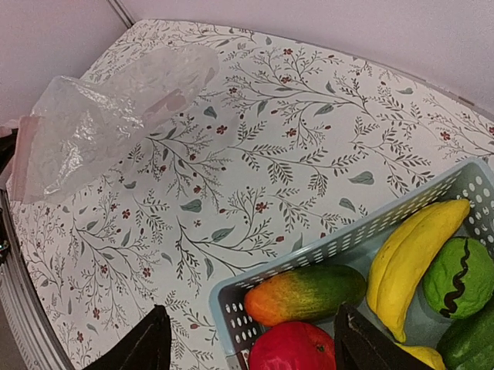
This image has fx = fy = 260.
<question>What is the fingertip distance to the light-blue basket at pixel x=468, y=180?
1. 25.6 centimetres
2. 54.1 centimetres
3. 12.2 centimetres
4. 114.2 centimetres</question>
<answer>1.</answer>
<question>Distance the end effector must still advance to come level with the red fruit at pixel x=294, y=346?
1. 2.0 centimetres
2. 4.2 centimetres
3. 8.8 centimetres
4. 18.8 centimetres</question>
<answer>2.</answer>
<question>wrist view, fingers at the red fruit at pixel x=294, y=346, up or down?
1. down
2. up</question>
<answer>1.</answer>
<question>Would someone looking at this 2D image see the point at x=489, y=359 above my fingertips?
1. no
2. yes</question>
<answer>1.</answer>
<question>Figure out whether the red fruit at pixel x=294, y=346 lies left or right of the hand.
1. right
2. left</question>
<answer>1.</answer>
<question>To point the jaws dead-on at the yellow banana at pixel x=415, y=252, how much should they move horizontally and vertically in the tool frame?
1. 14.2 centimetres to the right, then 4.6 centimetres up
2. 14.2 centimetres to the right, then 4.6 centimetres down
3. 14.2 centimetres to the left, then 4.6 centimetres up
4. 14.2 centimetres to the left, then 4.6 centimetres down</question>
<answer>2.</answer>
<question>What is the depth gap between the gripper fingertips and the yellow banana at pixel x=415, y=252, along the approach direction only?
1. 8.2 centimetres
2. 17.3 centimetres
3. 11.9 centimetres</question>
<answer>1.</answer>
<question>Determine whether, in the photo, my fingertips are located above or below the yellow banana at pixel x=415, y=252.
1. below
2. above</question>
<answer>1.</answer>
